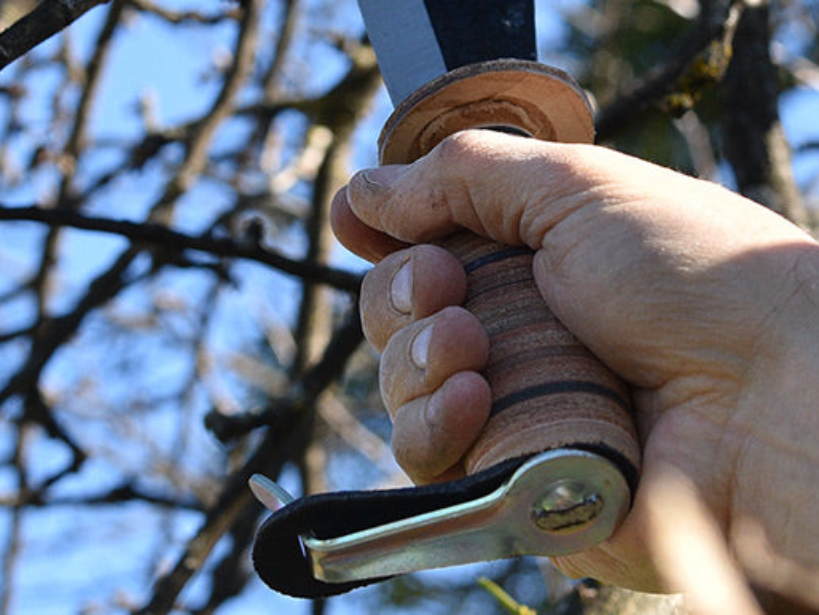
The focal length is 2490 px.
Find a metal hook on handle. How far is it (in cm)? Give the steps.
Location: (440, 521)
Opposite edges: (252, 552), (626, 491)
Apparent size = sqrt((626 - 252)**2 + (552 - 491)**2) = 379 px
Actual size ~ 8.5 cm
Depth = focal length * actual size / apparent size = 2490 * 8.5 / 379 = 55.8 cm
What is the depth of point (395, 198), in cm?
65.6
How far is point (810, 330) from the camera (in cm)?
60.2
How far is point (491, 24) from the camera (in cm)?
67.9
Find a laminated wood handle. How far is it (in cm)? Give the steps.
Location: (505, 281)
Opposite edges: (474, 62), (558, 445)
Apparent size = sqrt((558 - 474)**2 + (445 - 62)**2) = 392 px
Actual size ~ 9.8 cm
Depth = focal length * actual size / apparent size = 2490 * 9.8 / 392 = 62.2 cm
